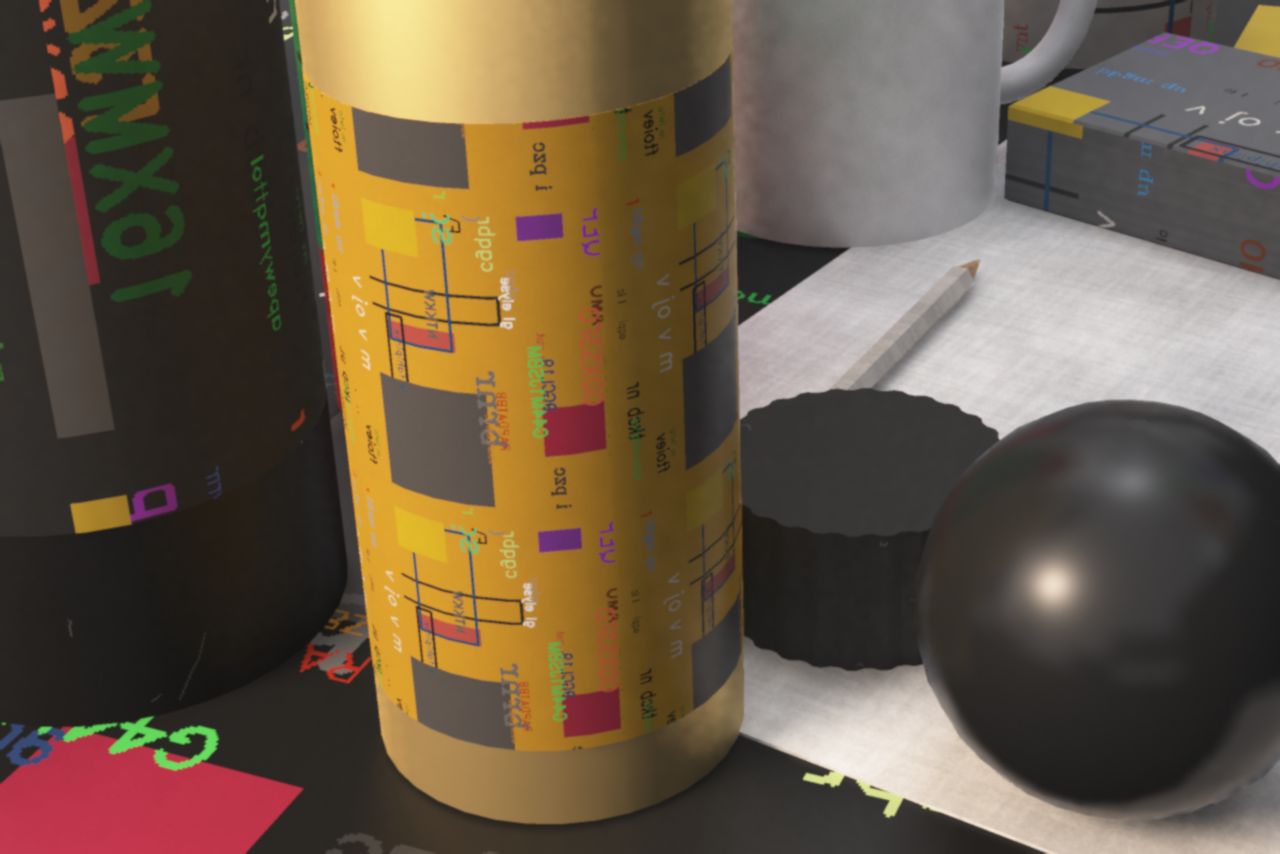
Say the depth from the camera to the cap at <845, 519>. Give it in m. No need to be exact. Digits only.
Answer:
0.38
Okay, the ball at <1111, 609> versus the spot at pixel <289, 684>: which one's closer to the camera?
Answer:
ball at <1111, 609>
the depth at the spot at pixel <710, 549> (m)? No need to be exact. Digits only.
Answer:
0.35
